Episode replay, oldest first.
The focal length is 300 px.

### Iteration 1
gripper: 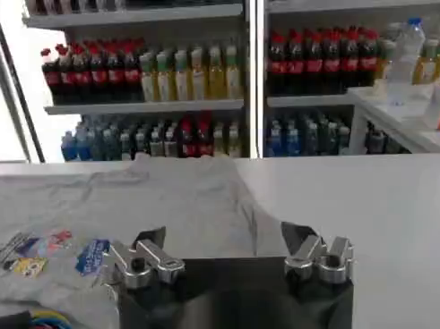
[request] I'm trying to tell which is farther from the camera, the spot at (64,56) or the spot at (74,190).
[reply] spot at (64,56)
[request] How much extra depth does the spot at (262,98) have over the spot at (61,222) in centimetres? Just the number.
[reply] 74.5
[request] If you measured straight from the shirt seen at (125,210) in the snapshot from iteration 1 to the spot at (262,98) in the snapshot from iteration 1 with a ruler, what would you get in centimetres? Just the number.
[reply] 84.7

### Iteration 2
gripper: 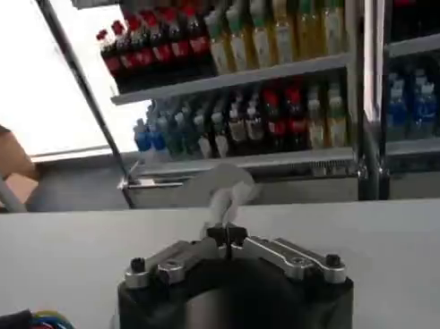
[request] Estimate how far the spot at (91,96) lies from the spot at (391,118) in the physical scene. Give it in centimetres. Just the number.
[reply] 175.5

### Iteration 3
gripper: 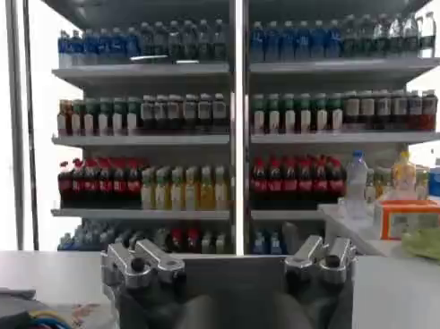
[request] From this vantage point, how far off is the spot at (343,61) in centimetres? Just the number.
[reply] 136.6
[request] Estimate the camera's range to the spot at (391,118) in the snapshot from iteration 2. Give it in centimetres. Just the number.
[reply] 95.9
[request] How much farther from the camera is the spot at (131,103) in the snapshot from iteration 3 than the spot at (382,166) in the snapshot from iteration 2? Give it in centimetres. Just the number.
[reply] 53.1
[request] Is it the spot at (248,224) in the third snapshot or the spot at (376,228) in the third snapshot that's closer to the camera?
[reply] spot at (376,228) in the third snapshot
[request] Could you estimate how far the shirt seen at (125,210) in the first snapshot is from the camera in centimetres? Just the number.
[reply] 42.3
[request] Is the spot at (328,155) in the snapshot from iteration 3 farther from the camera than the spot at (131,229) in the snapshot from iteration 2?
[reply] yes
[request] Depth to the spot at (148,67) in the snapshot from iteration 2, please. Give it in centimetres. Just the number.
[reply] 111.0
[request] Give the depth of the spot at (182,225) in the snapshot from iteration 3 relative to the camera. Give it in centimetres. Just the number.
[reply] 158.5
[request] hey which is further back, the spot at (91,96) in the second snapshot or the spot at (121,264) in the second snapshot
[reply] spot at (91,96) in the second snapshot
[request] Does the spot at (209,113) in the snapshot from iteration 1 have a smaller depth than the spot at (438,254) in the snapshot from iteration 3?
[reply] no
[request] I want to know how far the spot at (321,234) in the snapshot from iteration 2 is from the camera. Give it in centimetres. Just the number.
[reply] 28.8
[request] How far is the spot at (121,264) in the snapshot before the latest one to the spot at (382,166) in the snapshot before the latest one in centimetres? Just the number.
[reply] 88.6
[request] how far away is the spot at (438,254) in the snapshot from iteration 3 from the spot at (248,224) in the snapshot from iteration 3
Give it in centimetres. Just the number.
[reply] 77.4
